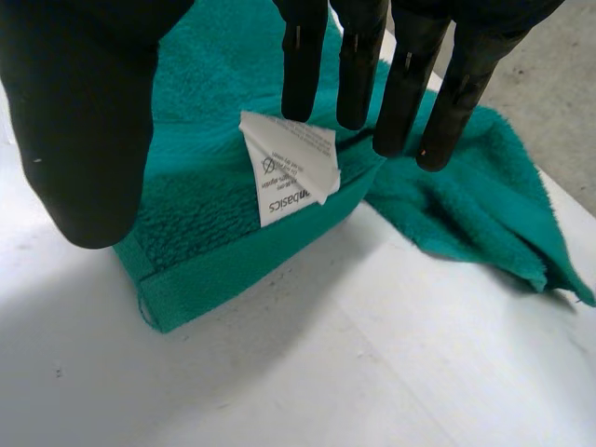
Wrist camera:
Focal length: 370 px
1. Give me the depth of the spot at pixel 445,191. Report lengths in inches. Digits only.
9.9
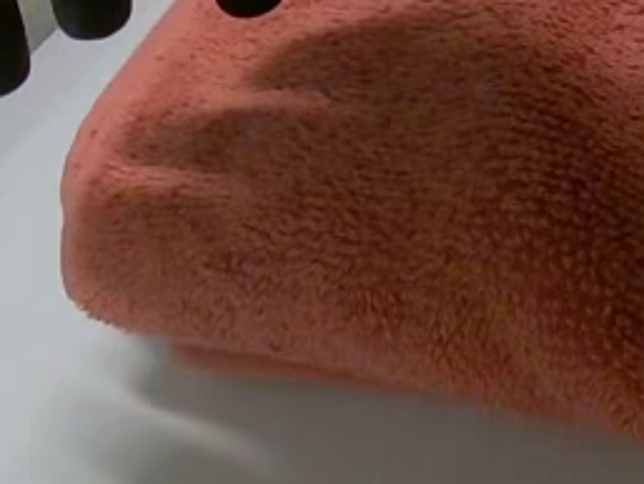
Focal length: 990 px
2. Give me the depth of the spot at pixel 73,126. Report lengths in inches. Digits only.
17.6
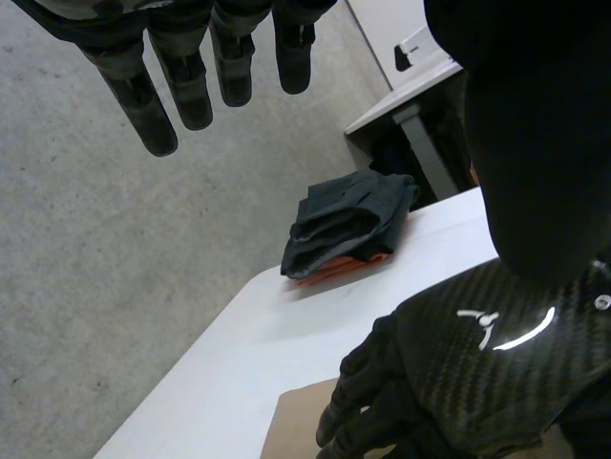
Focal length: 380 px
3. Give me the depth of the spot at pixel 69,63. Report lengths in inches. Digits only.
30.2
